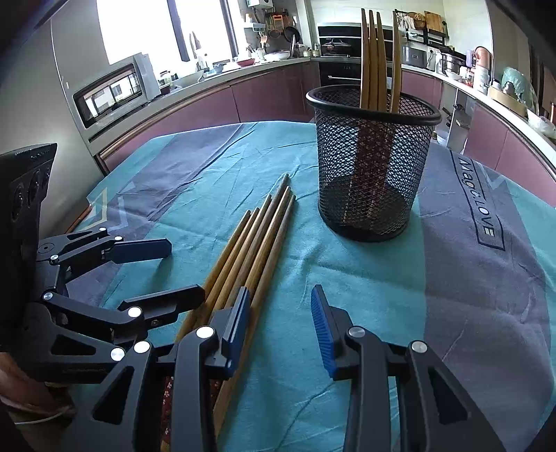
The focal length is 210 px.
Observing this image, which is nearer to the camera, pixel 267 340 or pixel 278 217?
pixel 267 340

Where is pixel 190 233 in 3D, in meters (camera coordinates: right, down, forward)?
(-0.082, -0.007, 0.184)

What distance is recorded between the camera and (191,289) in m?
0.118

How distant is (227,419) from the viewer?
8.5cm

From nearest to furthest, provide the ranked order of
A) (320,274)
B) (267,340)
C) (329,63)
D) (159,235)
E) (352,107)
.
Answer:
(352,107) → (267,340) → (320,274) → (159,235) → (329,63)

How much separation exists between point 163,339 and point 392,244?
0.585ft

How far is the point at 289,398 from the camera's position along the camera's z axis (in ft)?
0.299

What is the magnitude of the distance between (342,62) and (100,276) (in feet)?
7.697

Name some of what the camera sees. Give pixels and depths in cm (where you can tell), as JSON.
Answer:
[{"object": "holder", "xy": [371, 167], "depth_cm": 10.8}, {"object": "microwave", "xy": [111, 90]}]

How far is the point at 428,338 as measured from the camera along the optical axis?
0.313 ft

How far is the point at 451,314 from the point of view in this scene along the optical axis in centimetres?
10.0

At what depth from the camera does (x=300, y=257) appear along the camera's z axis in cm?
15.0

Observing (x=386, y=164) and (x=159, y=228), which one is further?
(x=159, y=228)

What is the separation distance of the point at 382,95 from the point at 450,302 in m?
0.156

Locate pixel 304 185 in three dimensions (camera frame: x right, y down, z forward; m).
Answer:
(0.024, -0.053, 0.203)

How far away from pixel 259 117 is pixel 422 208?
125.0 cm

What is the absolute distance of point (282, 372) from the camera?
10.2cm

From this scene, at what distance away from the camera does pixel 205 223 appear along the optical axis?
190 millimetres
